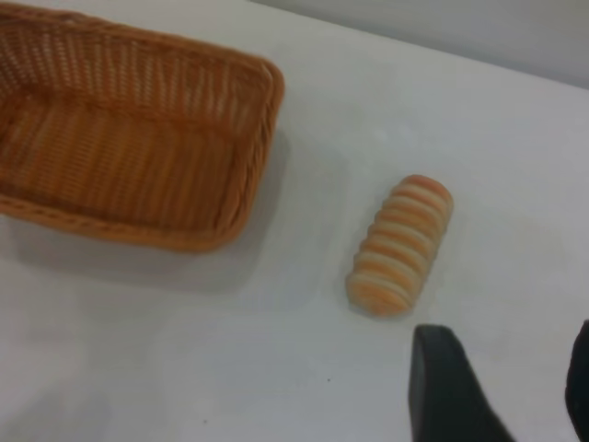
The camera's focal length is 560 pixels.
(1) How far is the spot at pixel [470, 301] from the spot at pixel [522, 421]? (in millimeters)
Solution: 106 mm
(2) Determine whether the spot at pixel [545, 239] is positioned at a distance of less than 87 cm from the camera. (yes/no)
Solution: Yes
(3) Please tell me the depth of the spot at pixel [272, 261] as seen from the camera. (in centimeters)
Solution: 52.5 cm
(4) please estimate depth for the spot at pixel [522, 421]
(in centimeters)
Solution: 44.9 cm
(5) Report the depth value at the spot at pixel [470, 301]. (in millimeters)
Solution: 504 mm
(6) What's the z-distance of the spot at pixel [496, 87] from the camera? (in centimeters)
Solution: 64.5 cm
